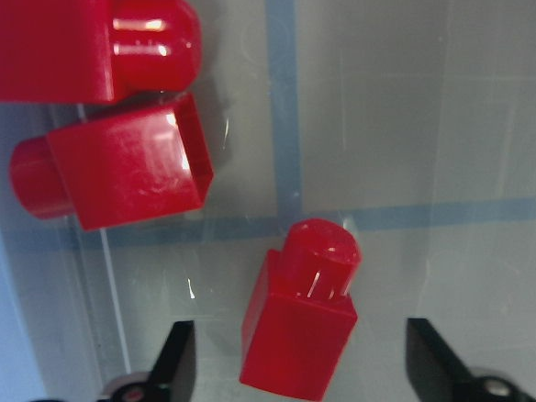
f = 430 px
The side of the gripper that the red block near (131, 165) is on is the left.
